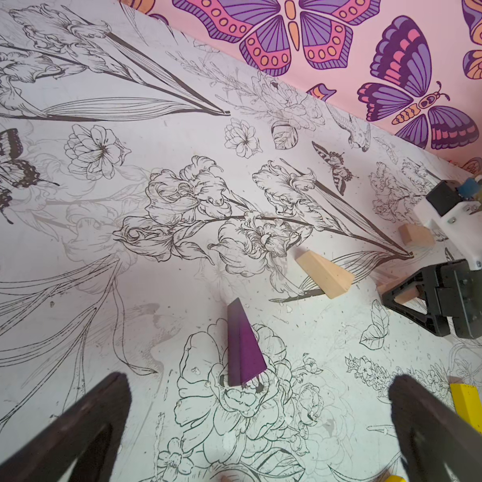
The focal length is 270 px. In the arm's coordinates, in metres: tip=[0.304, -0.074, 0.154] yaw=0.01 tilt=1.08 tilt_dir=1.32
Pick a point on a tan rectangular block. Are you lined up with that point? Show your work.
Tan rectangular block: at (334, 280)
Spot straight below the gripper: (179, 404)
Offset right in the image ≈ 0.143 m
Offset up in the image ≈ 0.110 m
Image right, in the arm's axes = (cos(yaw), sin(yaw)) = (cos(0.01), sin(0.01)) = (1.000, 0.010)
Image up, in the arm's axes = (-sin(yaw), cos(yaw)) = (-0.010, 1.000)
Move = offset right × image right + offset up × image up = 0.143 × (1.000, 0.010) + 0.110 × (-0.010, 1.000) = (0.142, 0.111) m
New position = tip + move = (0.304, -0.074) + (0.142, 0.111) = (0.446, 0.037) m
Distance to move = √(0.142² + 0.111²) = 0.180 m
Lined up (within 0.02 m)? 0.180 ≥ 0.02, so no
